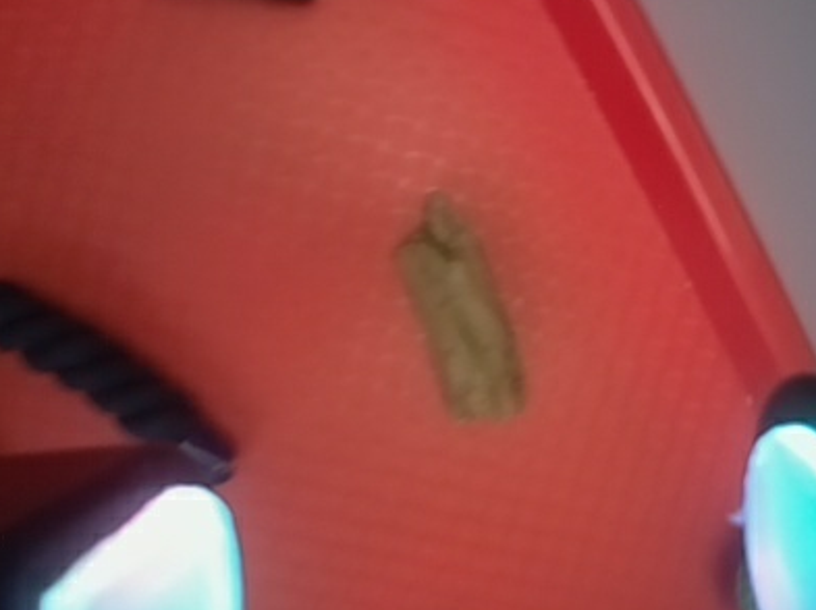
> Please work out how wide the wood chip is. Use a full sentence.
A gripper closing on the wood chip needs an opening of about 22 mm.
> Tell me how long the wood chip is, end to end. Use a full sentence.
At full length, the wood chip measures close to 61 mm.
> Report the depth value at the wood chip. Use a full sentence.
The wood chip lies at roughly 180 mm from the camera.
